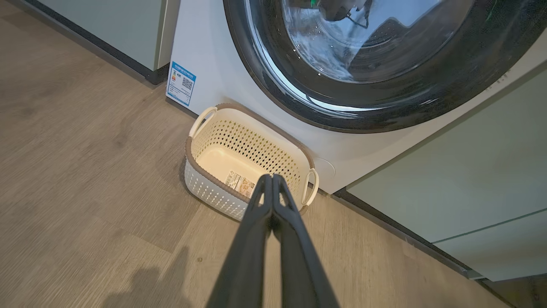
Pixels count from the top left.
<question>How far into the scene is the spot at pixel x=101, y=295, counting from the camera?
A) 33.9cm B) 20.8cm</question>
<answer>A)</answer>
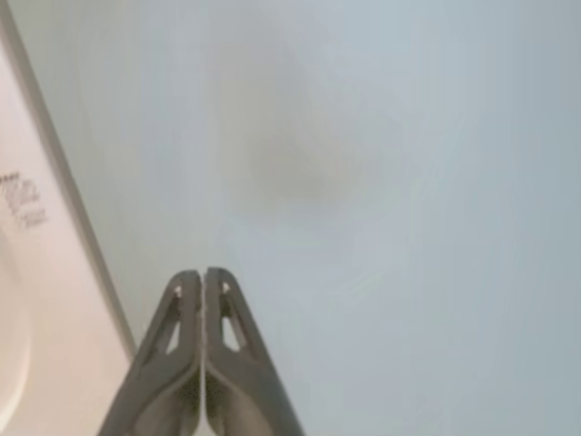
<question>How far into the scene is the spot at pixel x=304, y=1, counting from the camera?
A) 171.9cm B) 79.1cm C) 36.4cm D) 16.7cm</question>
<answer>C)</answer>
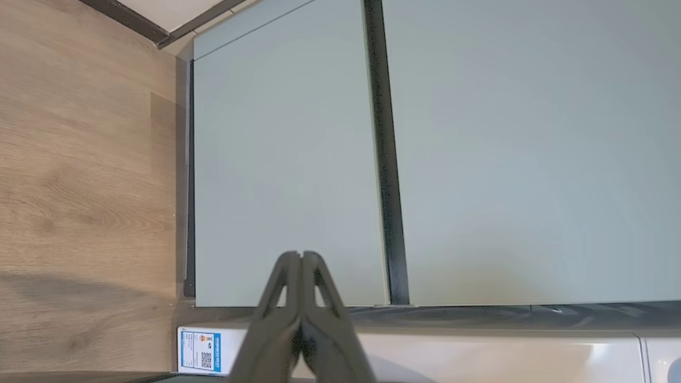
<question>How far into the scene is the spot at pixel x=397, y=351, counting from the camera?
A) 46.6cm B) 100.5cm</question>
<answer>A)</answer>
